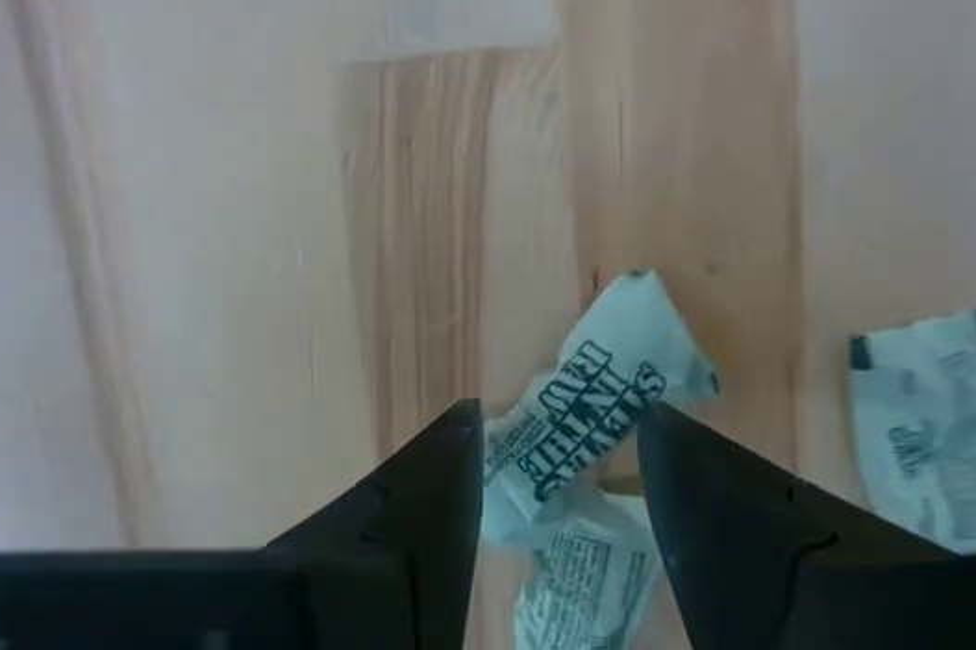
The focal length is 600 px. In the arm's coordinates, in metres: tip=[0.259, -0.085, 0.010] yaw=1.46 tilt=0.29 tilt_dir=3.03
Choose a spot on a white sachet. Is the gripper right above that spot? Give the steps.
White sachet: at (941, 419)
Where the gripper would land: (564, 426)
Error right in the image ~ 0.076 m
Error up in the image ~ -0.001 m
Image right, in the arm's axes = (cos(yaw), sin(yaw)) = (cos(1.46), sin(1.46)) = (0.111, 0.994)
Image up, in the arm's axes = (-sin(yaw), cos(yaw)) = (-0.994, 0.111)
Move = error right * image right + error up * image up = 0.076 * (0.111, 0.994) + (-0.001) * (-0.994, 0.111) = (0.009, 0.075) m
Target = tip + move = (0.259, -0.085) + (0.009, 0.075) = (0.268, -0.010) m
Distance to move = sqrt(0.009**2 + 0.075**2) = 0.076 m
Lined up (within 0.02 m)? 0.076 >= 0.02, so no
